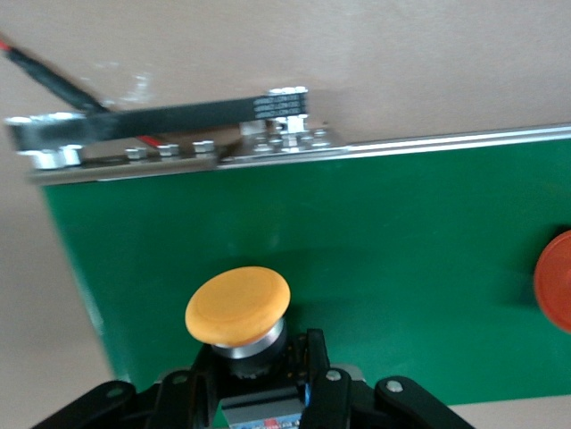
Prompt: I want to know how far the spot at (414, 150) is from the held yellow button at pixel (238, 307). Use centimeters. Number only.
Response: 9.1

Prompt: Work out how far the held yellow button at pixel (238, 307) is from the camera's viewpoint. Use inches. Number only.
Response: 4.9

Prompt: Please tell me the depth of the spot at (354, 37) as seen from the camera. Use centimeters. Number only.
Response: 18.4

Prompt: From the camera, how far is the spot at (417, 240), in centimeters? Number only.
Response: 15.3

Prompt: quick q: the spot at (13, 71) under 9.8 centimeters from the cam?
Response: nope

